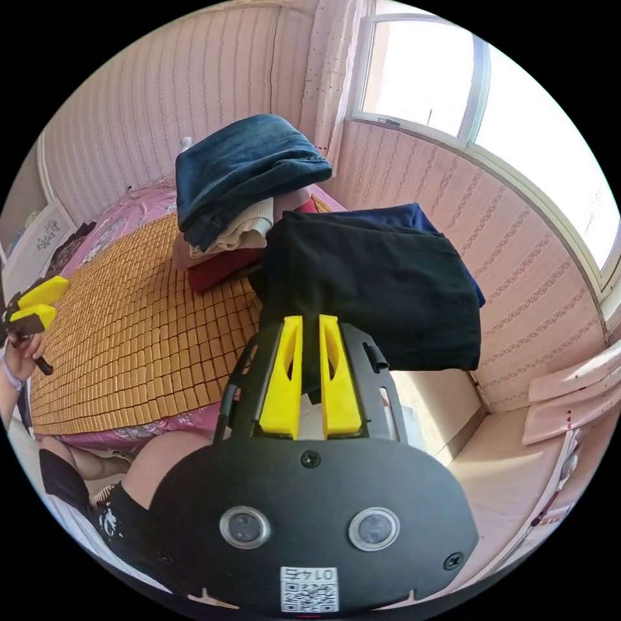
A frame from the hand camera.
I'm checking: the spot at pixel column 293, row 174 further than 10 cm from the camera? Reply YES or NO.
YES.
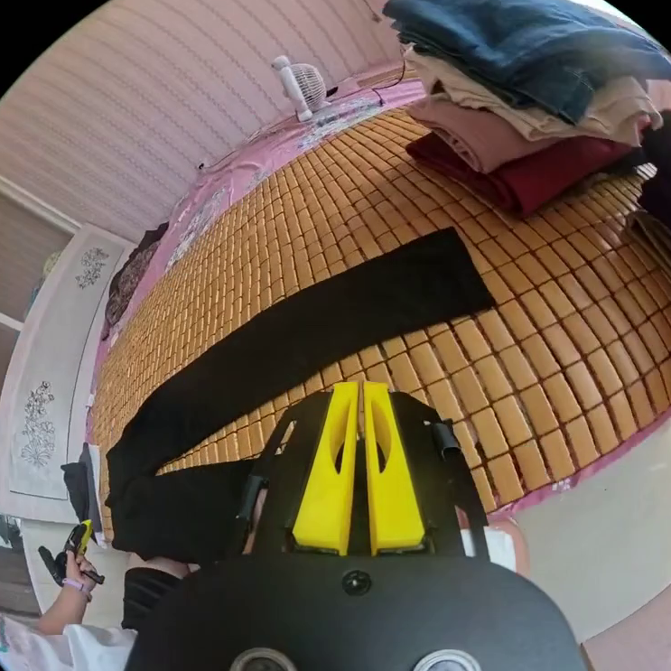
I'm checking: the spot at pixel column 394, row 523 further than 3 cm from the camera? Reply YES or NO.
YES.
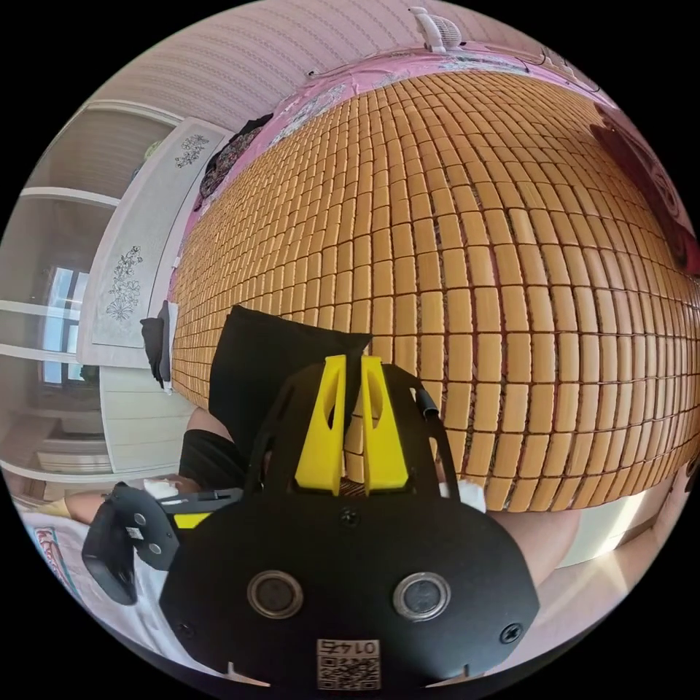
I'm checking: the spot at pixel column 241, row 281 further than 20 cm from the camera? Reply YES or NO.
YES.
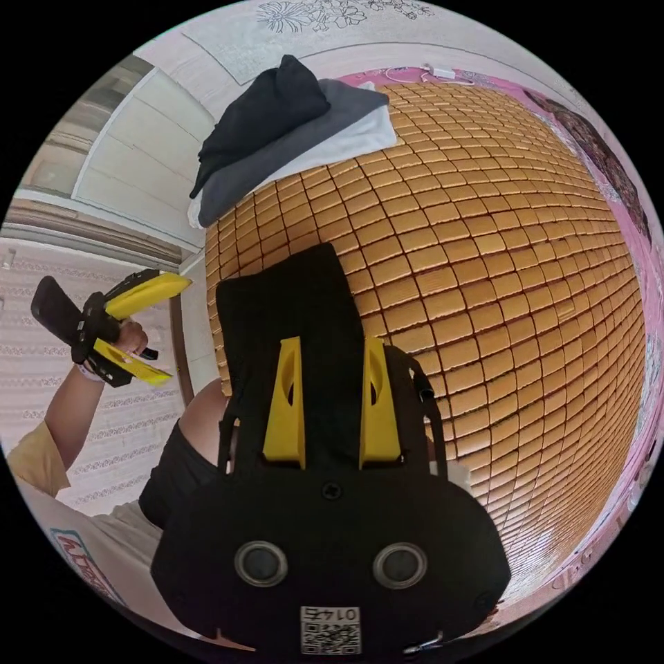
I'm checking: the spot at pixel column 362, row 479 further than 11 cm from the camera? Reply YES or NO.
NO.
